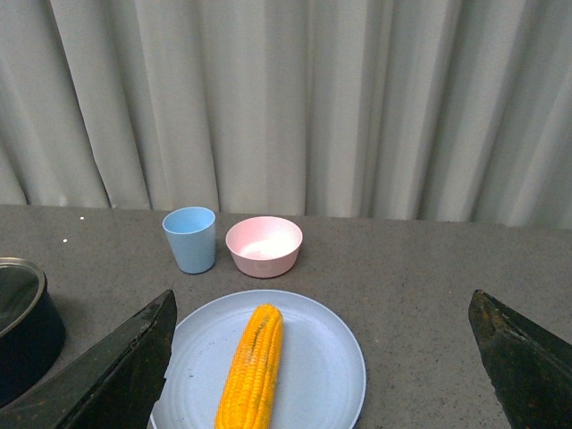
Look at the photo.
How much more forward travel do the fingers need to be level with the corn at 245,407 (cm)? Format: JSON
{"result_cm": 11.1}
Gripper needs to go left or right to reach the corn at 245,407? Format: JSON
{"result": "left"}
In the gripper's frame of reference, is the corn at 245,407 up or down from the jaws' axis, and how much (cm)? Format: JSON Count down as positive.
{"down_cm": 23.1}
